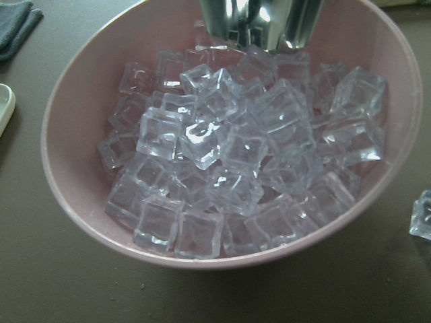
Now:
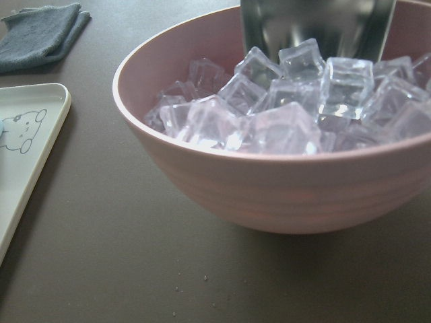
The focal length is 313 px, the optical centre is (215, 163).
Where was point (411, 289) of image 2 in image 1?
[344, 293]
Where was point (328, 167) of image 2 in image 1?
moved
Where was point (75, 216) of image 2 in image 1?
[12, 224]
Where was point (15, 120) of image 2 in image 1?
out of view
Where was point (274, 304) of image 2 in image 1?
[209, 312]
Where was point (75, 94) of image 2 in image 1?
[21, 95]
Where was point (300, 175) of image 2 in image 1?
moved
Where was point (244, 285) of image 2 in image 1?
[181, 293]
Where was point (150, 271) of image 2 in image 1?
[86, 281]
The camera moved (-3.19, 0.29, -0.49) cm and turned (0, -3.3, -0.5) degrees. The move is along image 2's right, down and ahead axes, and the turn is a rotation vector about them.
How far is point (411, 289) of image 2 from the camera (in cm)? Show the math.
Same point in image 1: (344, 293)
Lens distortion: small
With the camera's turn undone = (344, 293) rotated by (0, 3.3, 0.5) degrees = (364, 298)
Parallax in x = 364 − 411 = -47 px
Pixels from centre = 364 − 215 = 149 px
Depth = (focal length × move right − pixels from centre × move ahead) / parallax = (313 × (-3.19) − 149 × (-0.49)) / (-47) = (-998.47 − (-73.01)) / (-47) = -925.46 / (-47) = 19.7 cm
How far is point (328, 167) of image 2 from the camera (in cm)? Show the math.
Same point in image 1: it moved, so can't triangulate
Estimated depth ≈ 11.1 cm
